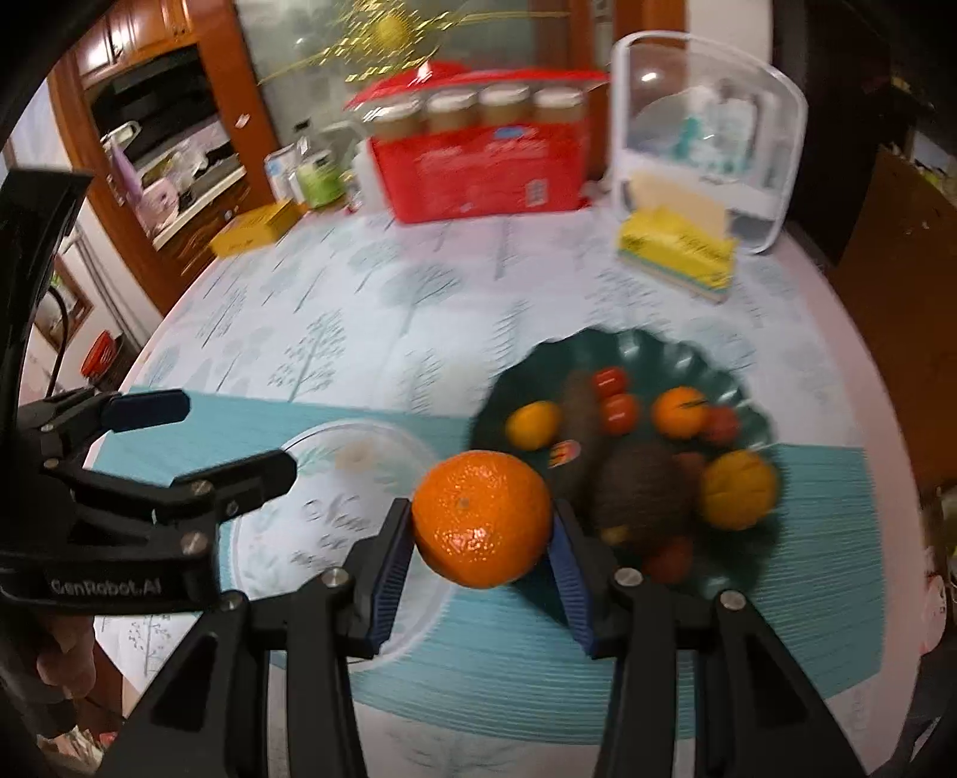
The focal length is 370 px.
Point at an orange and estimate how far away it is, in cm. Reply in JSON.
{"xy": [482, 518], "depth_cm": 10.1}
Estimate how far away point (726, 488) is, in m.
0.18
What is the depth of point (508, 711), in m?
0.17
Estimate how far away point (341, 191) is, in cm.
54.8
